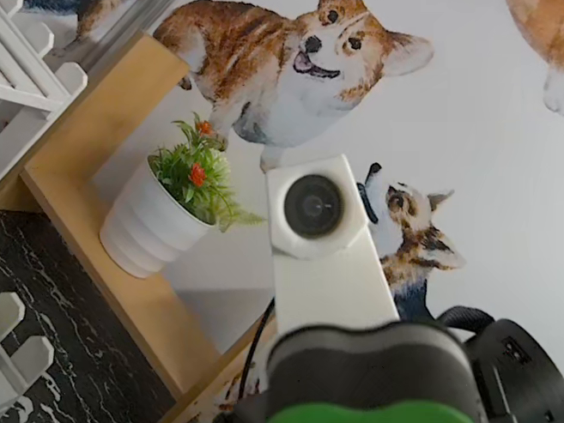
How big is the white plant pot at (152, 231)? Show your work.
True span: about 10.5 cm
Opposite edges: (116, 198), (176, 257)
Span in pixels = sqrt((176 - 116)^2 + (257 - 198)^2) = 84 px
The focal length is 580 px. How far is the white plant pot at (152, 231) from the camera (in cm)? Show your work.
Distance from the camera = focal length * true span / span in pixels = 580 * 10.5 / 84 = 72.5 cm
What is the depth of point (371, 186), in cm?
81.6
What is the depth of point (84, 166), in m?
0.85
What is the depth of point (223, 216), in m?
0.78
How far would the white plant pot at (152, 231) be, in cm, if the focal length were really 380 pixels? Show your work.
Distance from the camera = focal length * true span / span in pixels = 380 * 10.5 / 84 = 47.5 cm
